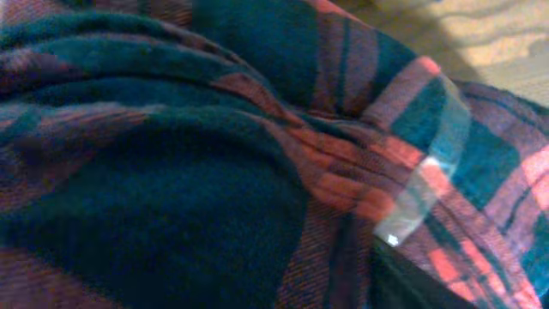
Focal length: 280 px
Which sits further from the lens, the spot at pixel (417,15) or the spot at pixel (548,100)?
spot at pixel (548,100)
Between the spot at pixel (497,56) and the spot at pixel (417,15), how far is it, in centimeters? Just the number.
8.5
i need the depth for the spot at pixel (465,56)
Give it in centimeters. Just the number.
22.2
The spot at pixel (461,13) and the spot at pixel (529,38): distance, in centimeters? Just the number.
7.4
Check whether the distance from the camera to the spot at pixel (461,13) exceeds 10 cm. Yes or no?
yes
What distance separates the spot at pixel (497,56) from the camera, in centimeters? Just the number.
22.9
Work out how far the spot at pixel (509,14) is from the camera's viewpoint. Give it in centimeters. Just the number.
22.7
